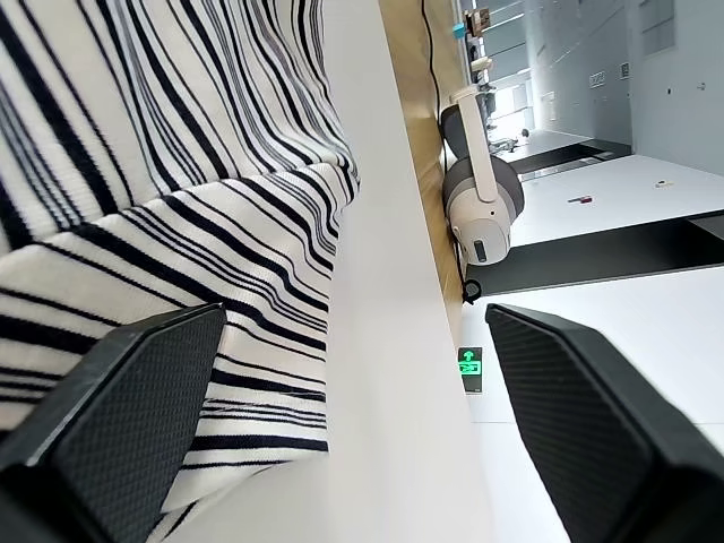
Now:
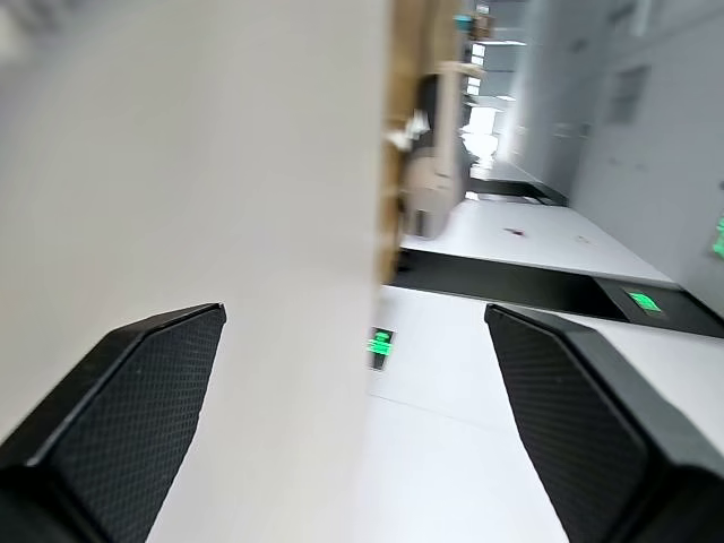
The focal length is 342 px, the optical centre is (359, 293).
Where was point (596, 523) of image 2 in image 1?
on the gripper
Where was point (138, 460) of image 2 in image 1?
on the gripper
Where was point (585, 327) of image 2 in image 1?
on the gripper
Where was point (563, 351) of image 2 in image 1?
on the gripper
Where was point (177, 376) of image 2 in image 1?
on the gripper
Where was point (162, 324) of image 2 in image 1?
on the gripper
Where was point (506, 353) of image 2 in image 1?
on the gripper
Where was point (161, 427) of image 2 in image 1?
on the gripper
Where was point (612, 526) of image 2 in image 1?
on the gripper
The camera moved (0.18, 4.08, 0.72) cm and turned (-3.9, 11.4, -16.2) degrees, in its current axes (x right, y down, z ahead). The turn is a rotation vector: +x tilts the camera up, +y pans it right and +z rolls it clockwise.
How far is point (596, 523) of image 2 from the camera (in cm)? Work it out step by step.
Same point in image 1: it moves with the camera, so can't triangulate
Estimated depth ≈ 5.8 cm
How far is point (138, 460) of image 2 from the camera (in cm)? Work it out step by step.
Same point in image 1: it moves with the camera, so can't triangulate
Estimated depth ≈ 6.4 cm
